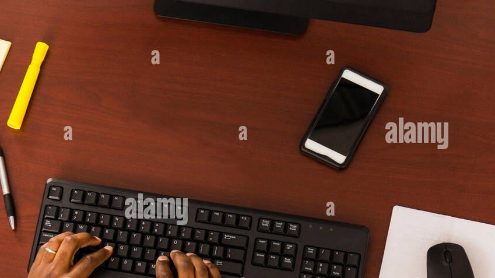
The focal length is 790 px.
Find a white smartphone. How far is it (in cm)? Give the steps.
Location: (343, 118)
Opposite edges: (318, 159), (367, 76)
Size in pixels = sqrt((367 - 318)^2 + (159 - 76)^2) = 96 px
Actual size: about 12.8 cm
Distance = focal length * actual size / size in pixels = 790 * 12.8 / 96 = 105.3 cm
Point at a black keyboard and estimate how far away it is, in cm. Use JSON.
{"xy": [224, 239], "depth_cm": 101.7}
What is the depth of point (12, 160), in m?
1.069
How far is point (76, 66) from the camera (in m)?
1.089
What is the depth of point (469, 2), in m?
1.069
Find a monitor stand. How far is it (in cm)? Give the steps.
Location: (230, 16)
Opposite edges: (154, 6), (305, 26)
Size in pixels = sqrt((305 - 154)^2 + (26 - 6)^2) = 152 px
Actual size: about 20.9 cm
Distance = focal length * actual size / size in pixels = 790 * 20.9 / 152 = 108.6 cm
